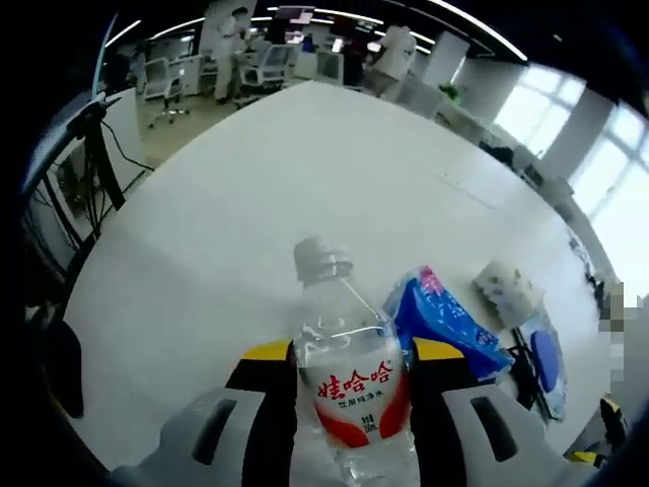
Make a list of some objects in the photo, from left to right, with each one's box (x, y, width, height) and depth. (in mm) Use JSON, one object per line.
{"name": "blue plastic package", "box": [383, 266, 131, 114], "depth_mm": 162}
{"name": "green potted plant", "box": [438, 82, 22, 20], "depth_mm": 2381}

